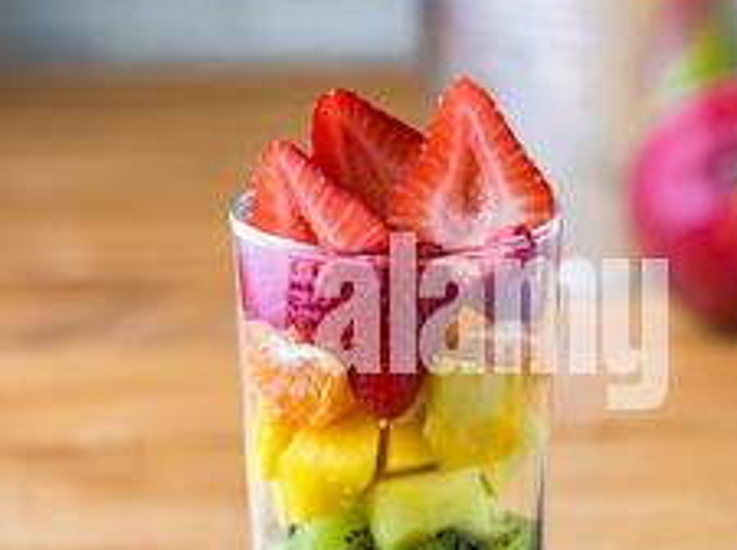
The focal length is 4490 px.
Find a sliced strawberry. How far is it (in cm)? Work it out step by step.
Pixel: (470, 175)
Edges: (460, 247), (476, 86)
Span in pixels = sqrt((476 - 460)^2 + (247 - 86)^2) = 162 px
Actual span: about 3.5 cm
Distance = focal length * actual span / span in pixels = 4490 * 3.5 / 162 = 97.0 cm
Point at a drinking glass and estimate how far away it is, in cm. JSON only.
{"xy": [397, 545], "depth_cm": 97.9}
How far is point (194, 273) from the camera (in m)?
1.506
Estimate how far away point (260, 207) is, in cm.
99.6
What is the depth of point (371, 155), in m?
0.998
